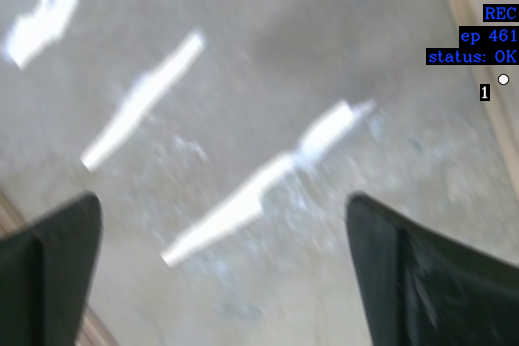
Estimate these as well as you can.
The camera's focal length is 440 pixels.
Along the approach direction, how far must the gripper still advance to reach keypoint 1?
Approx. 1.6 in.
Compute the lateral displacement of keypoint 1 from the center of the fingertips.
Estimate: 4.0 in to the right.
